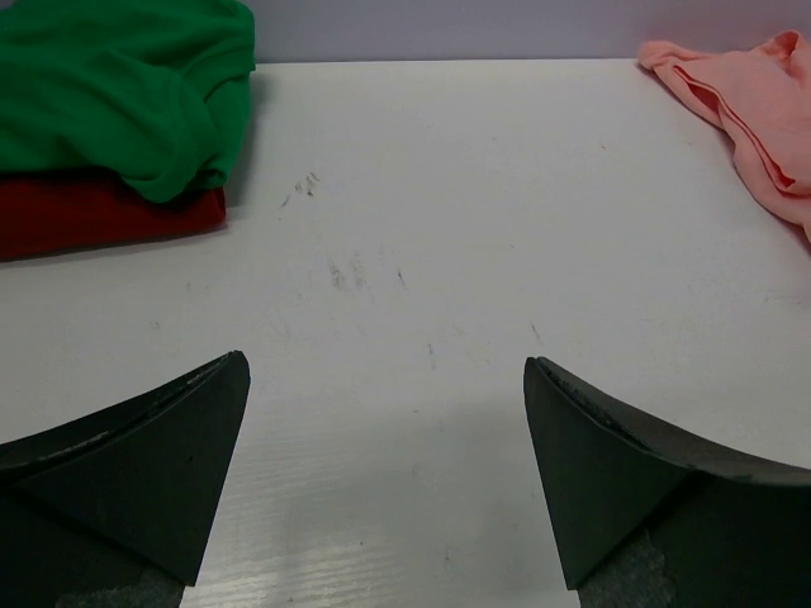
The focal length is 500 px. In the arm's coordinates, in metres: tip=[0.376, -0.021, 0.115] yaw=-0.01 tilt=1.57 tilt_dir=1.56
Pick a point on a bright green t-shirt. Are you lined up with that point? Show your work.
Bright green t-shirt: pixel (115, 89)
Spot straight below the gripper: (376, 485)
Offset right in the picture ≈ -0.163 m
Offset up in the picture ≈ 0.197 m
Picture right, in the arm's axes = (cos(yaw), sin(yaw)) = (cos(-0.01), sin(-0.01)) = (1.000, -0.010)
Picture up, in the arm's axes = (-sin(yaw), cos(yaw)) = (0.010, 1.000)
Move = offset right · picture right + offset up · picture up = -0.163 · (1.000, -0.010) + 0.197 · (0.010, 1.000) = (-0.161, 0.199) m
Target = tip + move = (0.376, -0.021) + (-0.161, 0.199) = (0.215, 0.178) m
Length of the move = √((-0.161)² + 0.199²) = 0.256 m
Lined up (within 0.02 m)? 0.256 ≥ 0.02, so no
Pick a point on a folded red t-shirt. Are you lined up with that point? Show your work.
Folded red t-shirt: pixel (103, 215)
Spot straight below the gripper: (376, 485)
Offset right in the picture ≈ -0.166 m
Offset up in the picture ≈ 0.140 m
Picture right, in the arm's axes = (cos(yaw), sin(yaw)) = (cos(-0.01), sin(-0.01)) = (1.000, -0.010)
Picture up, in the arm's axes = (-sin(yaw), cos(yaw)) = (0.010, 1.000)
Move = offset right · picture right + offset up · picture up = -0.166 · (1.000, -0.010) + 0.140 · (0.010, 1.000) = (-0.165, 0.142) m
Target = tip + move = (0.376, -0.021) + (-0.165, 0.142) = (0.211, 0.121) m
Length of the move = √((-0.165)² + 0.142²) = 0.218 m
Lined up (within 0.02 m)? 0.218 ≥ 0.02, so no
